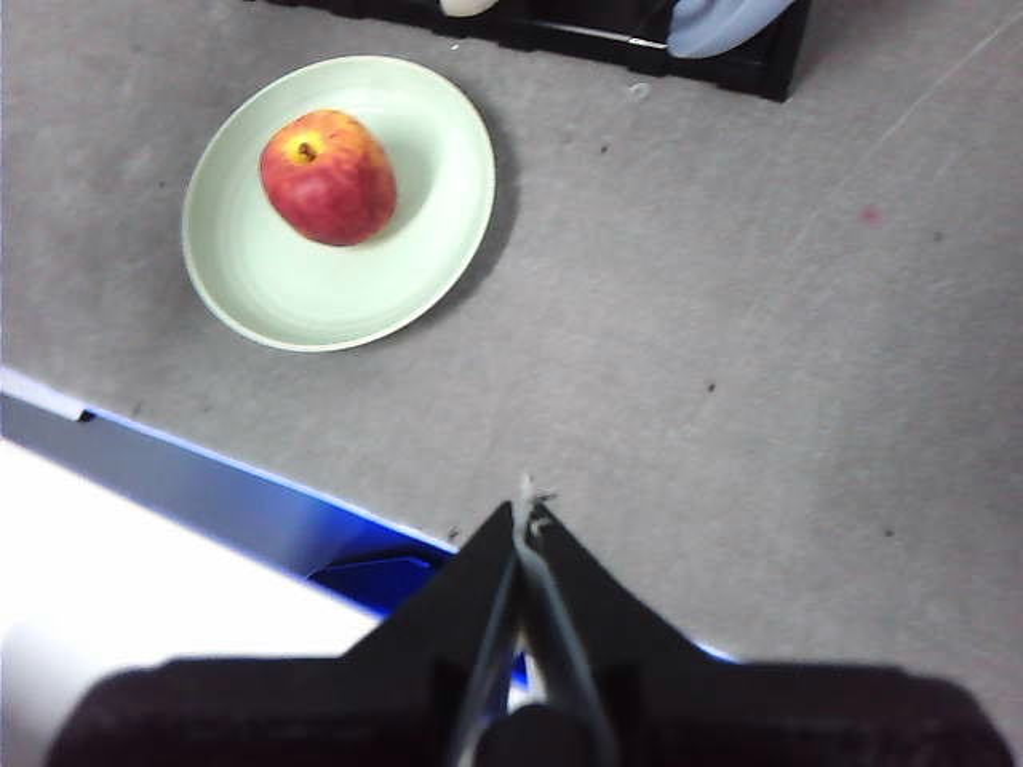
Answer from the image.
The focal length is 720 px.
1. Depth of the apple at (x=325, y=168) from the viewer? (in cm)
39.2 cm.
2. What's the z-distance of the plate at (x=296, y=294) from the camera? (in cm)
45.3 cm.
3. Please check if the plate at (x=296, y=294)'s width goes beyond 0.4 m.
No.
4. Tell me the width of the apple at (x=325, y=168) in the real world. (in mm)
69 mm.
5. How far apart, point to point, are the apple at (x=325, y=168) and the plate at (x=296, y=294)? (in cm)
9.3 cm.
